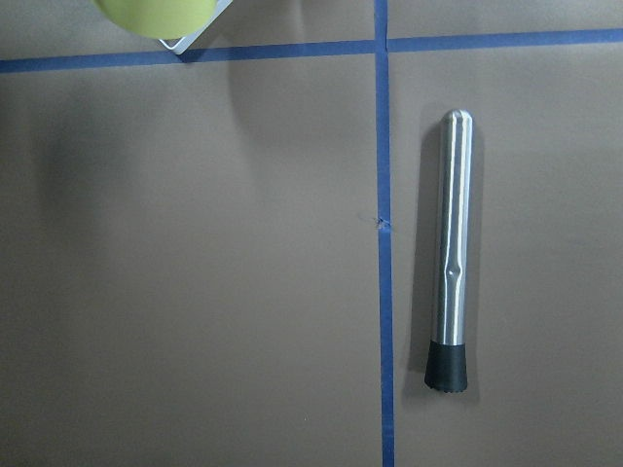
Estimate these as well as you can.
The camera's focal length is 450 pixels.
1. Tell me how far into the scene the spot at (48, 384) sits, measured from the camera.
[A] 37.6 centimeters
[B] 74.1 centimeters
[A] 37.6 centimeters
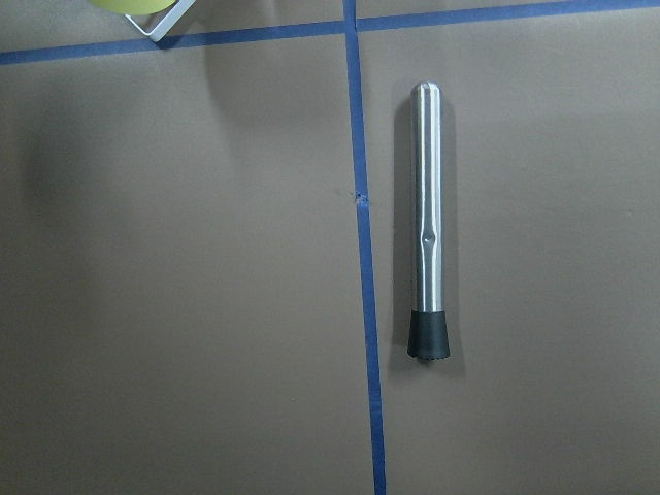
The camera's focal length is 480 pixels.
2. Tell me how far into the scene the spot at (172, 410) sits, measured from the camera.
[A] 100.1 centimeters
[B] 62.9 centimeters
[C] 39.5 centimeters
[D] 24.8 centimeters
[C] 39.5 centimeters
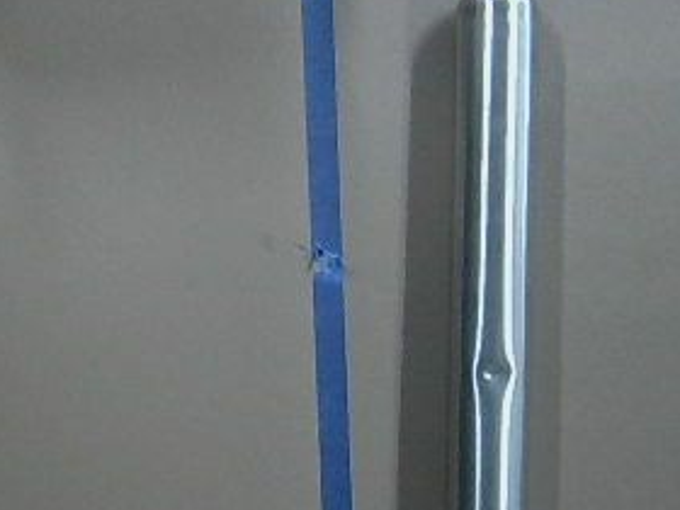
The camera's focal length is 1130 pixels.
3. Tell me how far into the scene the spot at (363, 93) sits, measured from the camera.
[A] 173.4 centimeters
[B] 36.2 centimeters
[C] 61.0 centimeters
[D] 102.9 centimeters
[B] 36.2 centimeters
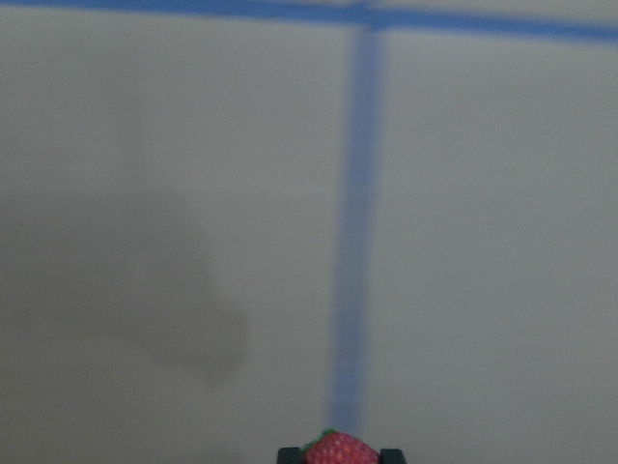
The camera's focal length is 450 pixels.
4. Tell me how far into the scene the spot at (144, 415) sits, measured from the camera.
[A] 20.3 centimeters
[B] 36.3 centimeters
[A] 20.3 centimeters
